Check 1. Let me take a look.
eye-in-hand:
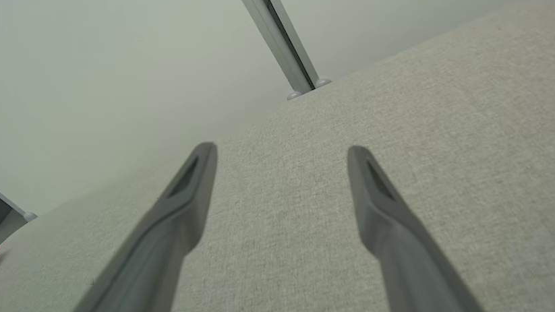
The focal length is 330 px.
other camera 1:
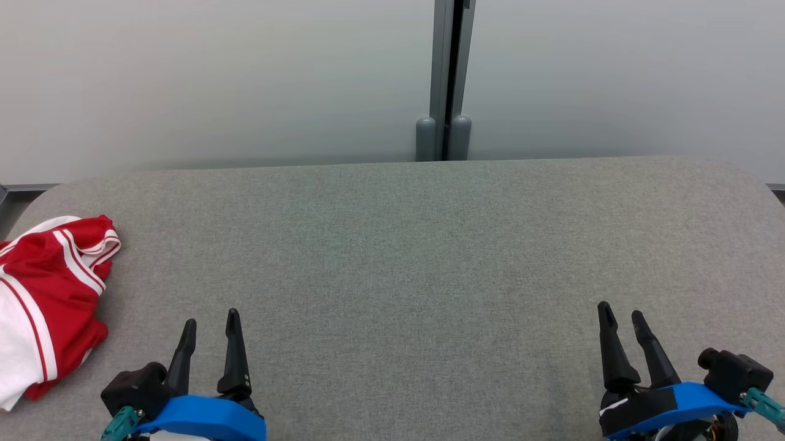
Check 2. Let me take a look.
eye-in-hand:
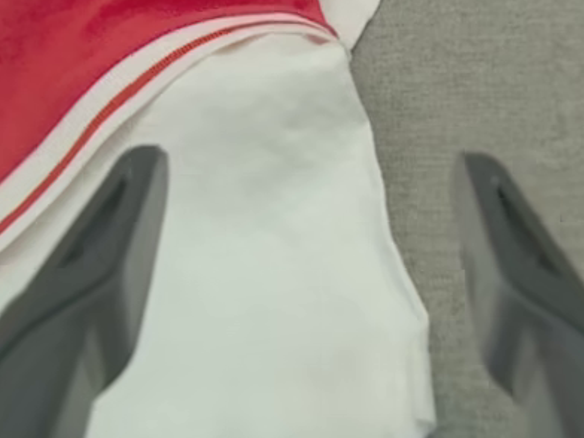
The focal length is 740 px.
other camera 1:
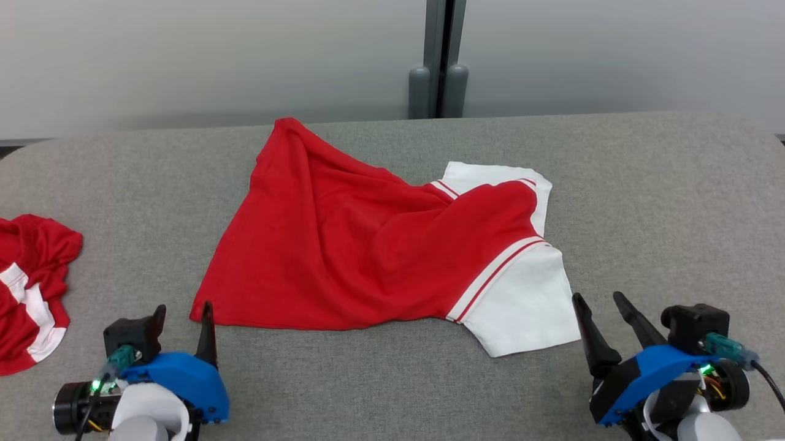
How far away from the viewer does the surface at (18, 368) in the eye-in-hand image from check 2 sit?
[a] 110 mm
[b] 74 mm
[b]

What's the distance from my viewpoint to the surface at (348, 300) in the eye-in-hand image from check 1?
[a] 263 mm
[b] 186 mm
[b]

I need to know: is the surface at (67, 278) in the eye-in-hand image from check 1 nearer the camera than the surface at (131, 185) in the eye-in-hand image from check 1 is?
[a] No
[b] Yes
[b]

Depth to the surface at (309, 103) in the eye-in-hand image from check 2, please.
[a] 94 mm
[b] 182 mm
[b]

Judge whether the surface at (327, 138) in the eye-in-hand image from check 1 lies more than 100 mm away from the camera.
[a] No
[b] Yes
[b]

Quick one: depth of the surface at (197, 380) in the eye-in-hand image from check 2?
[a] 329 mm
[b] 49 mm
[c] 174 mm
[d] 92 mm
[c]

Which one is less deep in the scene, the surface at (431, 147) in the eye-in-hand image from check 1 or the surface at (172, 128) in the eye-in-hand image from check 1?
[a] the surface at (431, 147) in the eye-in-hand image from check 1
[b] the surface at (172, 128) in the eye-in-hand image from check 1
[a]

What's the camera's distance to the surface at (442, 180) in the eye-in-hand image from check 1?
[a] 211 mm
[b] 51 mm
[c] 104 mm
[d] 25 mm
[a]

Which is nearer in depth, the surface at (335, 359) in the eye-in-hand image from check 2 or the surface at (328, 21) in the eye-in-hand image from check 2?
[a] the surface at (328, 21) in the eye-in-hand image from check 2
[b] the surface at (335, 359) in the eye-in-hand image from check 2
[b]

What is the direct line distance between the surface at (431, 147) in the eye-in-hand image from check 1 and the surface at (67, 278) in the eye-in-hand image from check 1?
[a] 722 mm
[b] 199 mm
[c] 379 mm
[c]

